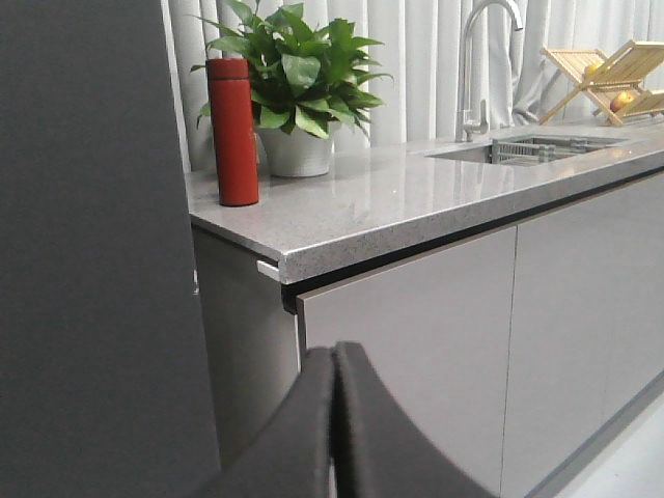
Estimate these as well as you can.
What gripper opening do I need for the red bottle? Answer in cm.

6.3

Which is at less depth: the plant or the red bottle?

red bottle

What would the red bottle measure tip to tip? Answer in cm.

22.4

depth from camera for the tap
Answer in cm.

152.5

